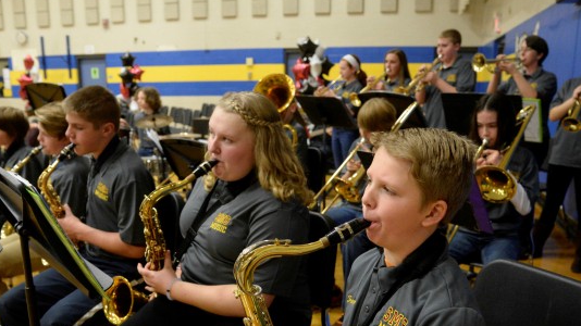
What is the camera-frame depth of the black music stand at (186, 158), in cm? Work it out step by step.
Edge pixels: (160, 147), (206, 147)
Actual span across the line of sight: about 31.6 cm
Span in pixels = 206 - 160 = 46 px
Focal length: about 520 px
Distance = focal length * actual span / span in pixels = 520 * 31.6 / 46 = 357.2 cm
